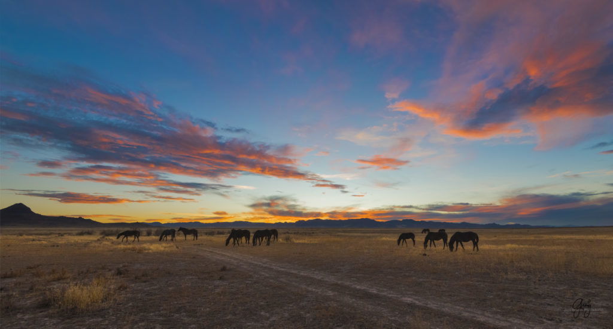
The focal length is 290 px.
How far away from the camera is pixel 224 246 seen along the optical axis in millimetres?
36500

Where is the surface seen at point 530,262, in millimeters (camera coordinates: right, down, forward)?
(14677, 6425, 19219)

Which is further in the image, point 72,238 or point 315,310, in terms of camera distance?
point 72,238

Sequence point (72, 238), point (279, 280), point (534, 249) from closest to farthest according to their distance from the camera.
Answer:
point (279, 280) < point (534, 249) < point (72, 238)

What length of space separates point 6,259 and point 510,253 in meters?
40.9

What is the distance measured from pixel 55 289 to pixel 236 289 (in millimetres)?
7850

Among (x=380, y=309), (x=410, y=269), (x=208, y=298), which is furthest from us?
(x=410, y=269)

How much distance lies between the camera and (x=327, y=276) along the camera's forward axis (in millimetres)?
15992

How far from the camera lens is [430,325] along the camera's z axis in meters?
8.02

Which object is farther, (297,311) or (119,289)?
(119,289)

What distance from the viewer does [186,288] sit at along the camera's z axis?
13.4 meters

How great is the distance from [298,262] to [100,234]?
222 ft

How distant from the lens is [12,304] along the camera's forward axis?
34.8ft

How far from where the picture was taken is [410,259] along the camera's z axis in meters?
21.6

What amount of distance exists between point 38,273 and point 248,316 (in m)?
14.8

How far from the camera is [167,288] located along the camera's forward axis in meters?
13.5

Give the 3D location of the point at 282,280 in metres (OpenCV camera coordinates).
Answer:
(-1.23, 5.90, 14.84)

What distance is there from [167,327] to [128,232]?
41.9 metres

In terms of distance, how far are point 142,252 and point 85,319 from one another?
22.6m

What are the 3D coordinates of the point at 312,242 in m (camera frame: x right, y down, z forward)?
(0.82, 11.27, 42.22)

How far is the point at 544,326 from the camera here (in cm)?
790

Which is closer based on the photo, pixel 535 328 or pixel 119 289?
pixel 535 328

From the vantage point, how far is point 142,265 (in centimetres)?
2069
